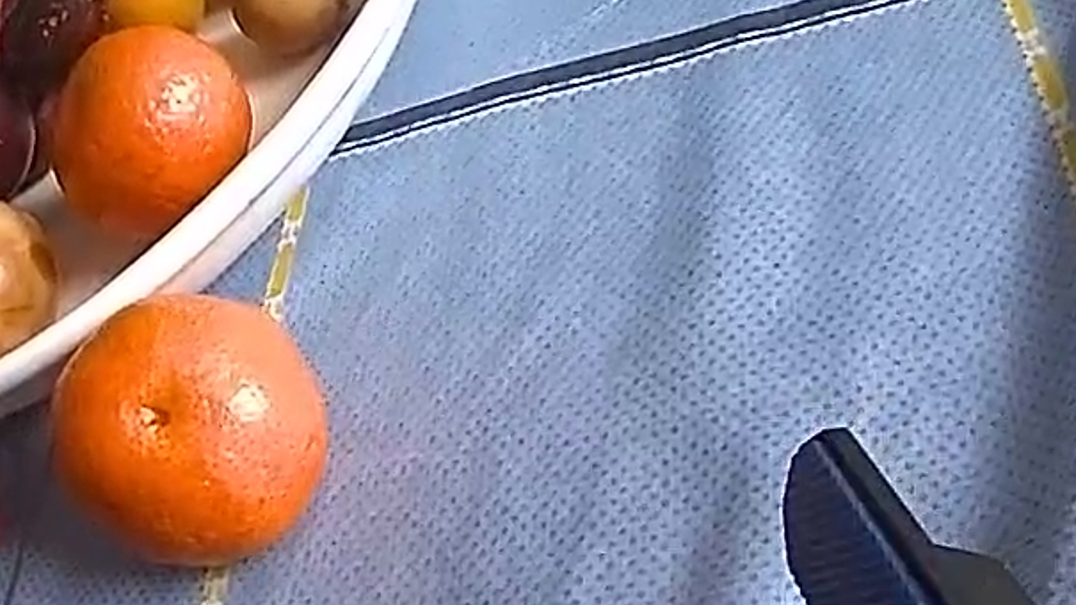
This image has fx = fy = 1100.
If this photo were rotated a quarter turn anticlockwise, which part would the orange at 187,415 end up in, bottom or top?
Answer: bottom
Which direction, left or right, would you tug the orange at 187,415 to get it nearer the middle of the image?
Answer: right
